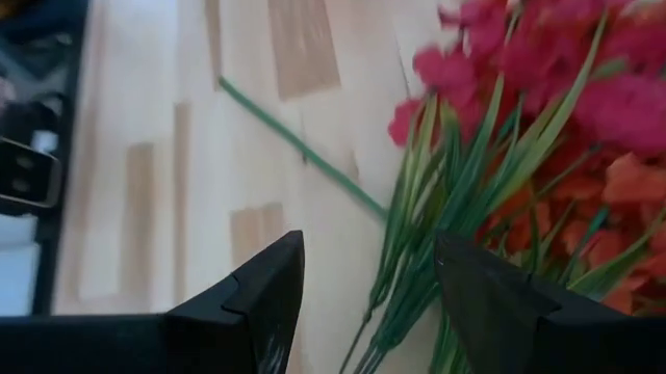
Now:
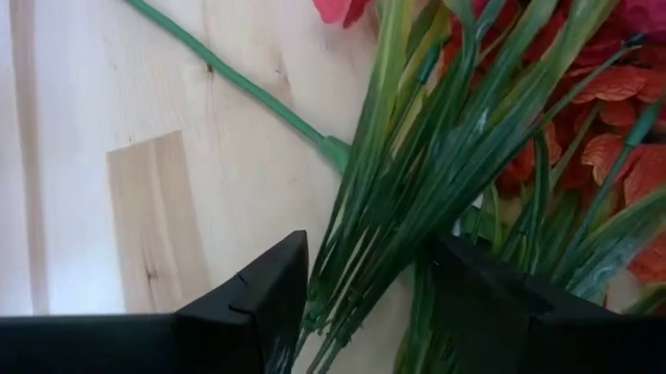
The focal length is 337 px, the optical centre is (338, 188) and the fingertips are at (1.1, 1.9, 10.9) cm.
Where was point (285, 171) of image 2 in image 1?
[353, 234]
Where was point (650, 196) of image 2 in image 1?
[609, 262]
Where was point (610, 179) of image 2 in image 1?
[577, 255]
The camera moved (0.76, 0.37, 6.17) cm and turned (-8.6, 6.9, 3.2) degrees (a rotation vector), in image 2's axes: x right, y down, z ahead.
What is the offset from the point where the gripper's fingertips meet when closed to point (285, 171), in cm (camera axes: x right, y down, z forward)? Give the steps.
Same point in image 1: (353, 234)
Lens distortion: small
Corrected for the turn = (353, 234) rotated by (8.6, -6.9, -3.2) degrees = (313, 183)
Shift in x = 313 − 285 = 28 px
Pixels from centre = 313 − 338 = -25 px
Depth = (focal length × move right − pixels from centre × move ahead) ÷ shift = (337 × 0.76 − (-25) × 6.17) ÷ 28 = (256.12 − (-154.25)) ÷ 28 = 410.37 ÷ 28 = 14.7 cm
Right of the camera = (x − centre x) × depth ÷ focal length = (285 − 338) × 14.7 ÷ 337 = -2.3 cm
Down from the camera = (y − centre y) × depth ÷ focal length = (171 − 188) × 14.7 ÷ 337 = -0.7 cm
From the fingertips = (right, down, depth) − fingertips = (-2.3, -0.7, 14.7) − (1.1, 1.9, 10.9) = (-3.4, -2.6, 3.8) cm
Would the fingertips close on that exact spot? no
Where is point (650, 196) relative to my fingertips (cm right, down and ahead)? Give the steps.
Same point in image 1: (609, 262)
Lens distortion: small
Corrected for the turn = (609, 262) rotated by (8.6, -6.9, -3.2) degrees = (546, 194)
Shift in x = 546 − 650 = -104 px
Pixels from centre = 546 − 338 = 208 px
Depth = (focal length × move right − pixels from centre × move ahead) ÷ shift = (337 × 0.76 − 208 × 6.17) ÷ (-104) = (256.12 − 1283.36) ÷ (-104) = -1027.24 ÷ (-104) = 9.9 cm
Right of the camera = (x − centre x) × depth ÷ focal length = (650 − 338) × 9.9 ÷ 337 = 9.2 cm
Down from the camera = (y − centre y) × depth ÷ focal length = (196 − 188) × 9.9 ÷ 337 = 0.2 cm
From the fingertips = (right, down, depth) − fingertips = (9.2, 0.2, 9.9) − (1.1, 1.9, 10.9) = (8.1, -1.7, -1.0) cm
Would the fingertips close on that exact spot? no
